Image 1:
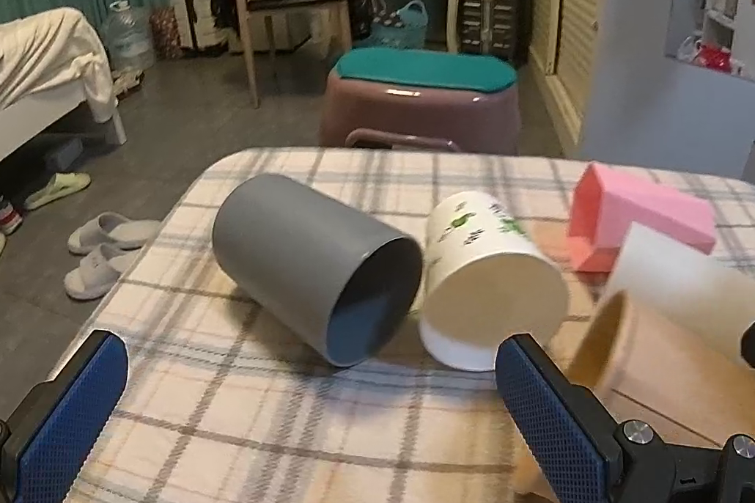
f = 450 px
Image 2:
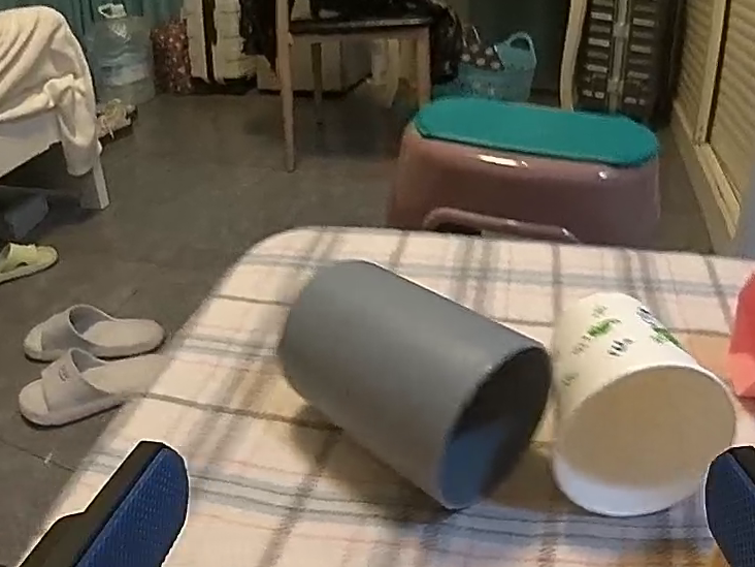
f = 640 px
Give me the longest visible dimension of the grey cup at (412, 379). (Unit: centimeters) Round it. I make the grey cup at (412, 379) about 12 cm.
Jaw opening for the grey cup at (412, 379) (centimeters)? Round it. Just about 6 cm.
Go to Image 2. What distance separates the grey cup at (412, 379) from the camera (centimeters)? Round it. Maybe 22 cm.
